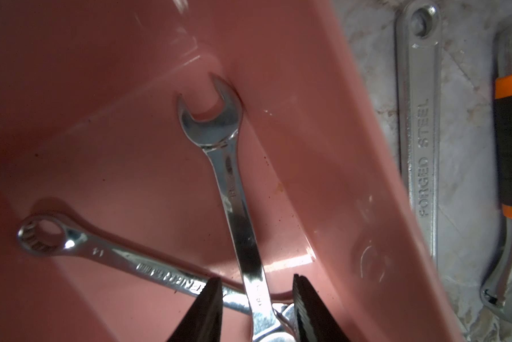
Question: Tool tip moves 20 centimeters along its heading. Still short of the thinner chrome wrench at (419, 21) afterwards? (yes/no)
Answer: no

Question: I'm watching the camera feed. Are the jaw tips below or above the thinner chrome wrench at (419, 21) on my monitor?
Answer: below

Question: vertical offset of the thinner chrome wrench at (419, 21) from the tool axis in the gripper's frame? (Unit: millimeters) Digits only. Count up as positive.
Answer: 113

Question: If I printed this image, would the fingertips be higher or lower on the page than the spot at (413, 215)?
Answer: lower

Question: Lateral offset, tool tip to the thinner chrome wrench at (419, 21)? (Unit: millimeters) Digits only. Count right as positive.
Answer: 95

